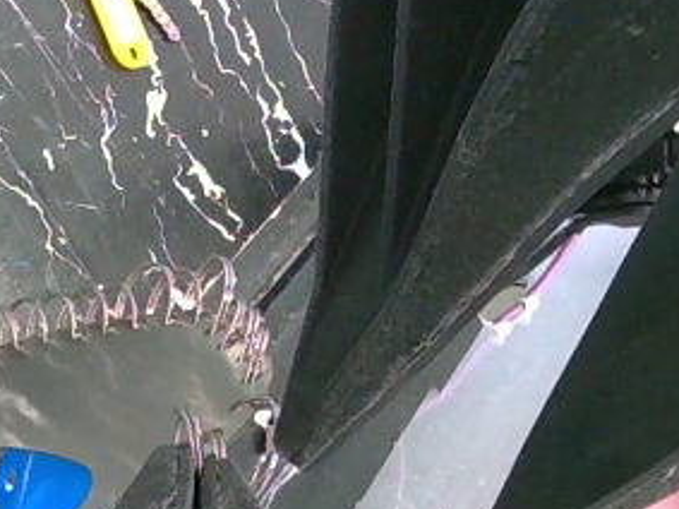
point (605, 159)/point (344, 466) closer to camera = Point (605, 159).
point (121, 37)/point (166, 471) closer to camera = Point (166, 471).
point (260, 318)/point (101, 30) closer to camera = Point (101, 30).
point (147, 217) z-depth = 16in.
